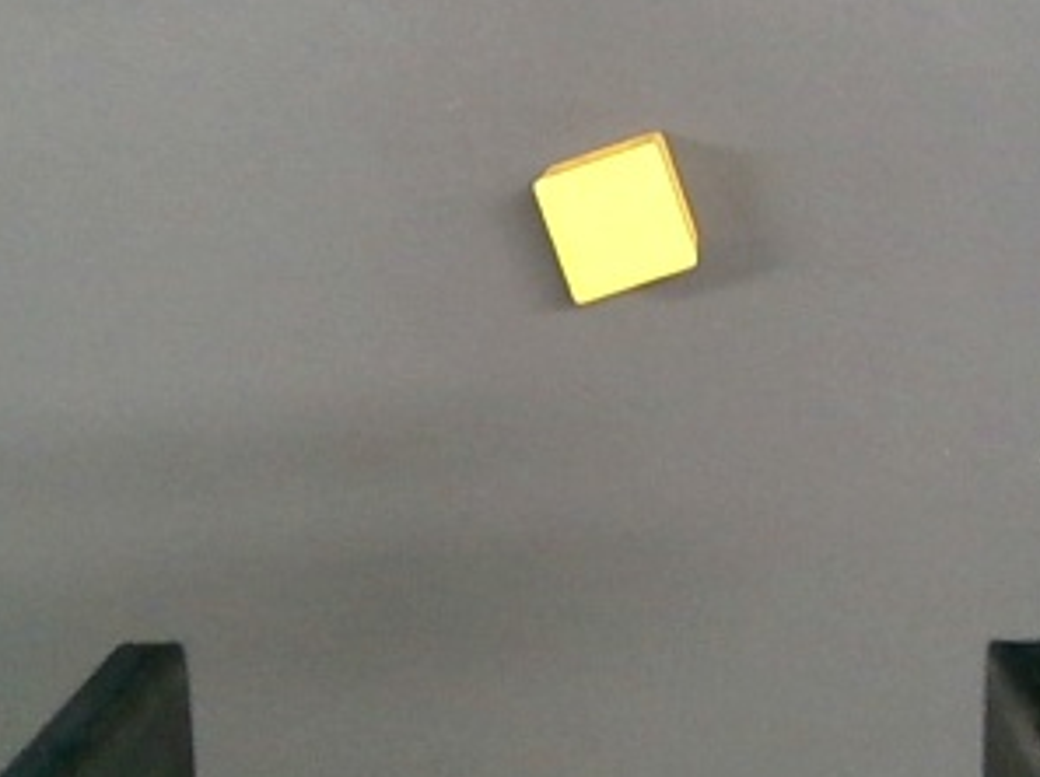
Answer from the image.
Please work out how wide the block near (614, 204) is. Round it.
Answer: 5 cm
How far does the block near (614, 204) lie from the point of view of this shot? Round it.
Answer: 51 cm
